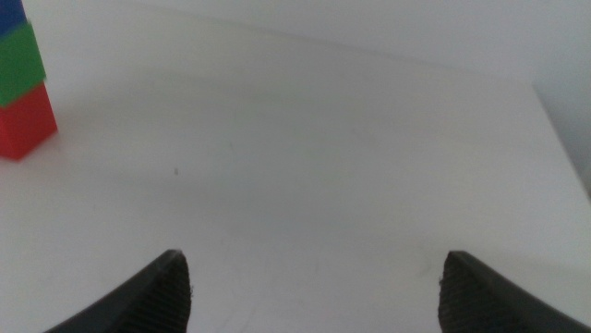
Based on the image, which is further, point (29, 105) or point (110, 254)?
point (29, 105)

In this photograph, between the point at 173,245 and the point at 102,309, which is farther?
the point at 173,245

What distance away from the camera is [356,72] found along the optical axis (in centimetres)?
55.1

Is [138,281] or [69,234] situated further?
[69,234]

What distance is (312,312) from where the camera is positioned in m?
0.268

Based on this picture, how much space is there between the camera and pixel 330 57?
1.888 feet

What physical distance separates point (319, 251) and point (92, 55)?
37.5 centimetres

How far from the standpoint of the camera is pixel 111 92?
1.446 ft

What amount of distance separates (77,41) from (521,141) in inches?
21.18

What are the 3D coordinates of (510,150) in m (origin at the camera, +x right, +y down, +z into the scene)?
(0.235, -0.020, 0.447)

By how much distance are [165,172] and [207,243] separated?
0.286ft

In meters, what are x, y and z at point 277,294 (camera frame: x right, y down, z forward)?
(-0.008, 0.083, 0.276)

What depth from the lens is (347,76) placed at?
0.538 metres

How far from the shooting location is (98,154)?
36.3cm

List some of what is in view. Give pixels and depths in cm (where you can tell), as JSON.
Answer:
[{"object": "green cube", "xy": [18, 65], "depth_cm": 32.0}, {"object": "red cube", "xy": [27, 122], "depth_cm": 34.5}, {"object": "blue cube", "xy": [10, 14]}]

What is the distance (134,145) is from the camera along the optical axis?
1.240ft

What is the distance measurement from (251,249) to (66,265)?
0.398 ft

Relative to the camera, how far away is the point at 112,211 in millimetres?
315
